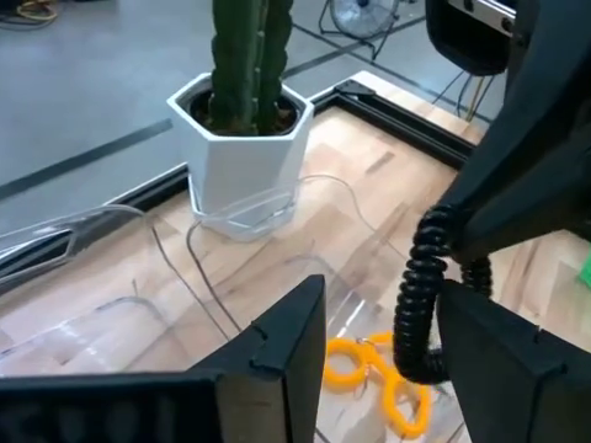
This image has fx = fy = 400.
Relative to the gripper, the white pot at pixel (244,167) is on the left.
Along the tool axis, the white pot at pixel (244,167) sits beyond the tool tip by 0.28 m.
